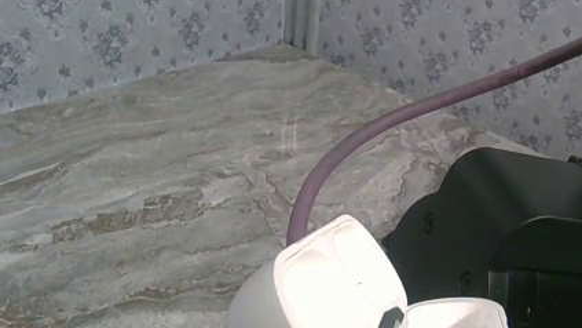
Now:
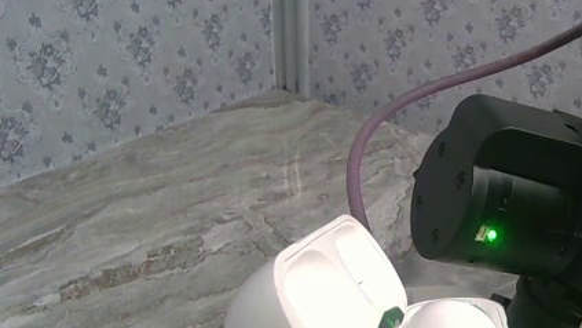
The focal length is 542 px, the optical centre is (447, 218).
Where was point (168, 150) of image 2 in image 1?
[169, 96]
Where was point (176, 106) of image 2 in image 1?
[180, 50]
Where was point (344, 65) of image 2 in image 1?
[356, 27]
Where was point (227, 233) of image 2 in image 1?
[227, 188]
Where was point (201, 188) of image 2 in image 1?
[202, 138]
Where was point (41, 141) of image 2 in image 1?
[37, 71]
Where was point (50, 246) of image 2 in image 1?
[43, 183]
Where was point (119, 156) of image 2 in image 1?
[117, 96]
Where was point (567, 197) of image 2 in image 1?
moved
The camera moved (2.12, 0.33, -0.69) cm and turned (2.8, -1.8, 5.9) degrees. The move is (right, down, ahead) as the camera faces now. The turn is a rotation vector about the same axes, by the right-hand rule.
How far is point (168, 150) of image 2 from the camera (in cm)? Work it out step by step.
Match in image 1: (169, 96)
Lens distortion: small
With the camera's turn undone = (169, 96) rotated by (-2.8, 1.8, -5.9) degrees = (183, 153)
Shift in x = 183 - 168 = 15 px
Pixels from centre = 183 - 447 = -264 px
Depth = (focal length × move right - pixels from centre × move ahead) / shift = (542 × 2.12 - (-264) × (-0.69)) / 15 = (1149.04 - 182.16) / 15 = 966.88 / 15 = 64.5 cm
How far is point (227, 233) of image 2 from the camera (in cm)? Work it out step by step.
Match in image 1: (227, 188)
Lens distortion: small
With the camera's turn undone = (227, 188) rotated by (-2.8, 1.8, -5.9) degrees = (246, 236)
Shift in x = 246 - 227 = 19 px
Pixels from centre = 246 - 447 = -201 px
Depth = (focal length × move right - pixels from centre × move ahead) / shift = (542 × 2.12 - (-201) × (-0.69)) / 19 = (1149.04 - 138.69) / 19 = 1010.35 / 19 = 53.2 cm
